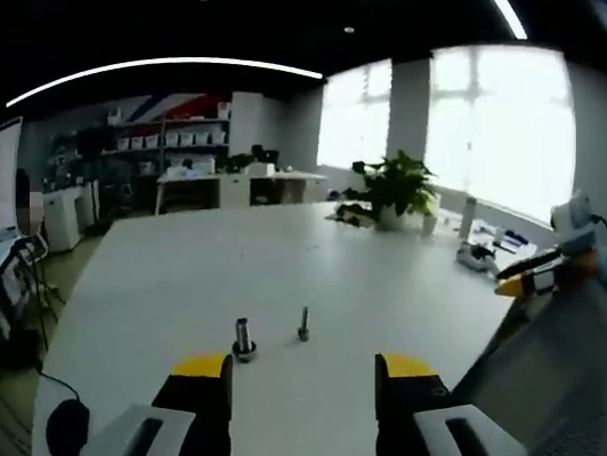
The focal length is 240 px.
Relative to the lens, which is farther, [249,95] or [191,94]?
[249,95]

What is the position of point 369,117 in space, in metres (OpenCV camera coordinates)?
(1.036, -1.773, 3.458)

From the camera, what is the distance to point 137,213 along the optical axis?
3986 mm

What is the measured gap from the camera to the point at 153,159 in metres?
4.46

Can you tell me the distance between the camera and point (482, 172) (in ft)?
6.45

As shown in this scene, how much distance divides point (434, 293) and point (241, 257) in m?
0.53

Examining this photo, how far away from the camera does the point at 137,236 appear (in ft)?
2.47

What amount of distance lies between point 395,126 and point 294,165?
291.4cm

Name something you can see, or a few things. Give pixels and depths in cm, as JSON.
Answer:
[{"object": "desk", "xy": [261, 268], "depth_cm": 60.4}, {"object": "tiny stud", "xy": [304, 325], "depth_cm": 36.0}]

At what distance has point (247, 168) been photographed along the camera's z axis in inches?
133.97

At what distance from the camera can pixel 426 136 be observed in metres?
2.53

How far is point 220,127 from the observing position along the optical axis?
5147mm

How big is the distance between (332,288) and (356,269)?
0.439 ft

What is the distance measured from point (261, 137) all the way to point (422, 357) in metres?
6.00

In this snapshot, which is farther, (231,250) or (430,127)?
(430,127)

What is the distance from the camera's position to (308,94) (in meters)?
4.84

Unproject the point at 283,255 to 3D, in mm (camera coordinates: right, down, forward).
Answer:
(-57, 78, 690)

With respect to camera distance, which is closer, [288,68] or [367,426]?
[367,426]
